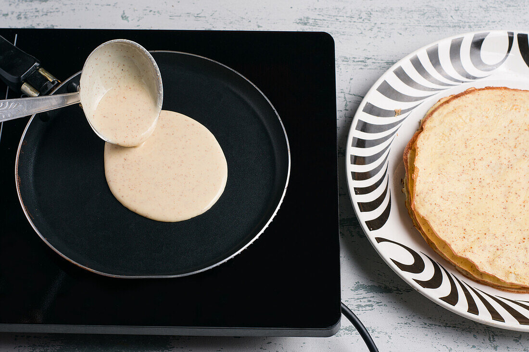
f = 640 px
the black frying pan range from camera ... 53.4 centimetres.
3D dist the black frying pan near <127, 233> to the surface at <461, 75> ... 35.2 centimetres.
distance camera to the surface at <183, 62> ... 58.7 centimetres.
